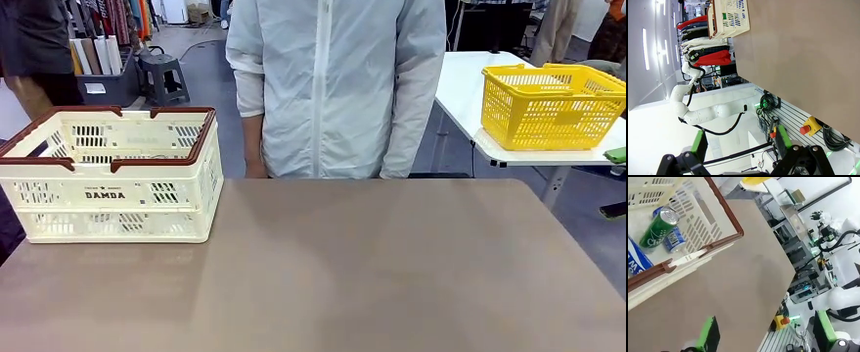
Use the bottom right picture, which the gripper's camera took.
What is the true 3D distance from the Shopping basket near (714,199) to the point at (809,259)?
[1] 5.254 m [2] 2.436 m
2
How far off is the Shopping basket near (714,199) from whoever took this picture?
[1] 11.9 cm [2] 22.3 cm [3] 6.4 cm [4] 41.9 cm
4
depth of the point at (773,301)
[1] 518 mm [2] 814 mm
2
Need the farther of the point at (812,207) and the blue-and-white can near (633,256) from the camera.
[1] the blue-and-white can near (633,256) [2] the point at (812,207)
2
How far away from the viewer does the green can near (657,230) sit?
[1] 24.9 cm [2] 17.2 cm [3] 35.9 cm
3
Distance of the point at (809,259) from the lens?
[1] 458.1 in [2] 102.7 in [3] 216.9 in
2
